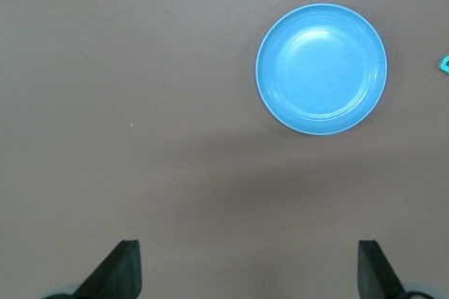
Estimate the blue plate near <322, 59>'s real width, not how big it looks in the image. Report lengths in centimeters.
20 centimeters

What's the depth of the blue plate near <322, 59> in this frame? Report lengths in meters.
0.57 meters

